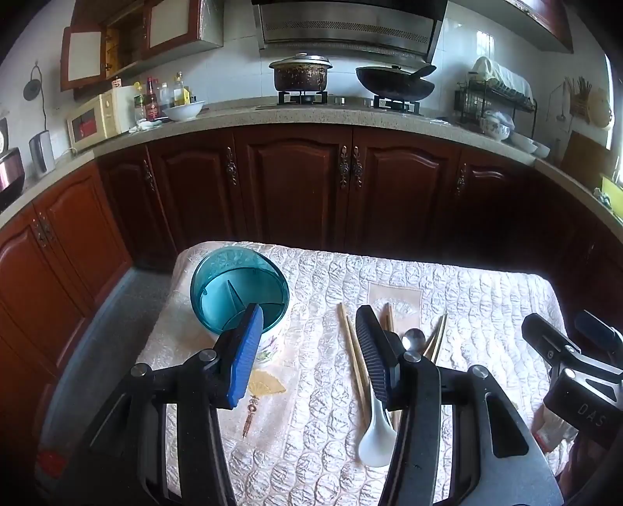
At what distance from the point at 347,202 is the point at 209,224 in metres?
0.580

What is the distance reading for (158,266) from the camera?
1.162 m

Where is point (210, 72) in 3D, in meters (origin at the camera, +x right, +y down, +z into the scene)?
(-0.561, -1.043, 0.989)

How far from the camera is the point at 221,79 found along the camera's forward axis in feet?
3.355

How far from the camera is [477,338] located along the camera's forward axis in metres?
0.334

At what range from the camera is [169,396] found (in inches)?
2.43

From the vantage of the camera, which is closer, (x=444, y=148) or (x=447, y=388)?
(x=447, y=388)

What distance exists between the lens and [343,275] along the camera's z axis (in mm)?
423

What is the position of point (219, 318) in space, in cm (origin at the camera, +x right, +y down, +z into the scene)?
(-11.6, 8.3, 29.1)

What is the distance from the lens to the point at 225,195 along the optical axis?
2.864 feet

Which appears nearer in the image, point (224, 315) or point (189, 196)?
point (224, 315)

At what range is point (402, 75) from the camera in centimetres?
63.4

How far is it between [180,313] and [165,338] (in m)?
0.054

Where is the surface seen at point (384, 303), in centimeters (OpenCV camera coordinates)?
(13.4, 8.5, 40.3)

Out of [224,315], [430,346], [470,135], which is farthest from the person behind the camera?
[470,135]

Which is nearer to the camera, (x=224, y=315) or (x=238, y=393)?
(x=238, y=393)

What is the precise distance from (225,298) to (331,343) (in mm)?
175

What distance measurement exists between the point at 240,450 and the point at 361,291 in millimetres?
321

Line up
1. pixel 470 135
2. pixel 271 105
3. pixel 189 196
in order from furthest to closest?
1. pixel 189 196
2. pixel 271 105
3. pixel 470 135

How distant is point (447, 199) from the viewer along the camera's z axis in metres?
0.786

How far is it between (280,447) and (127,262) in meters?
1.380

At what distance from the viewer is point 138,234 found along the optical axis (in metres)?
1.033

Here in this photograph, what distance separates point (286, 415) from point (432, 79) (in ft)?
4.947
